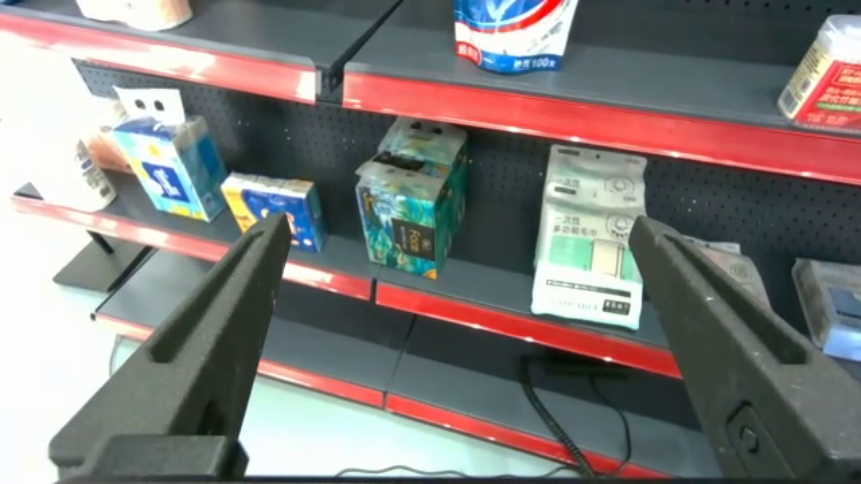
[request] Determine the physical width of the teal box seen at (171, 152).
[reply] Looks like 15.8 cm.
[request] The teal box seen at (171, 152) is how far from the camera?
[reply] It's about 75.1 cm away.
